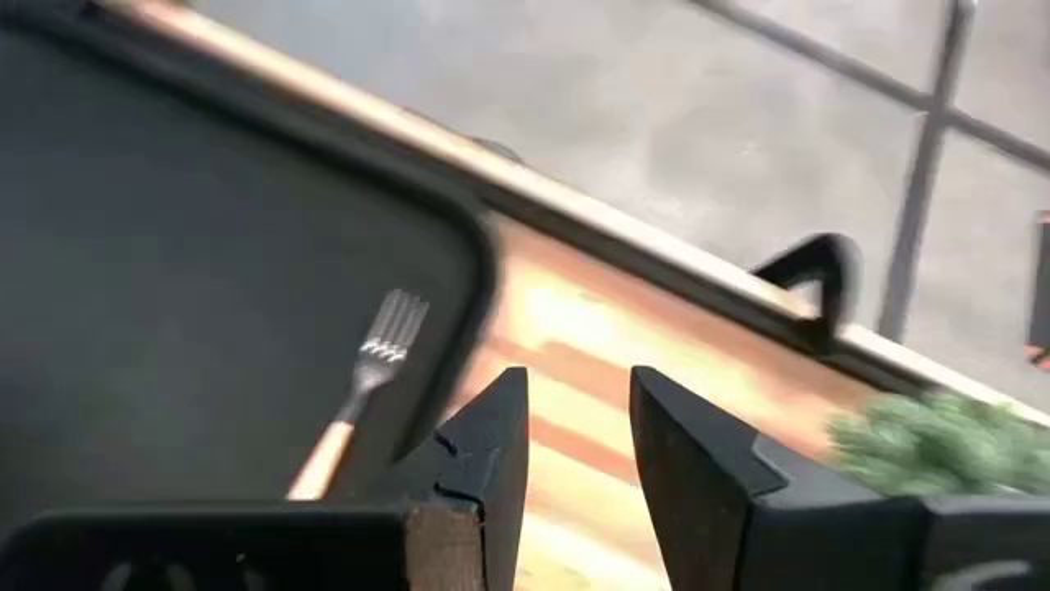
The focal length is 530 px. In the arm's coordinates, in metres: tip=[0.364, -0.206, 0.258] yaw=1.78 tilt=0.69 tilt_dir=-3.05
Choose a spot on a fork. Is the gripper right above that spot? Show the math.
Fork: pixel (365, 391)
Spot straight below the gripper: (511, 447)
Offset right in the image: about -0.099 m
Offset up in the image: about 0.034 m
Image right, in the arm's axes = (cos(yaw), sin(yaw)) = (cos(1.78), sin(1.78)) = (-0.208, 0.978)
Image up, in the arm's axes = (-sin(yaw), cos(yaw)) = (-0.978, -0.208)
Move = offset right * image right + offset up * image up = -0.099 * (-0.208, 0.978) + 0.034 * (-0.978, -0.208) = (-0.013, -0.104) m
New position = tip + move = (0.364, -0.206) + (-0.013, -0.104) = (0.351, -0.310) m
Distance to move = sqrt((-0.013)^2 + (-0.104)^2) = 0.105 m
Lined up (within 0.02 m)? 0.105 >= 0.02, so no
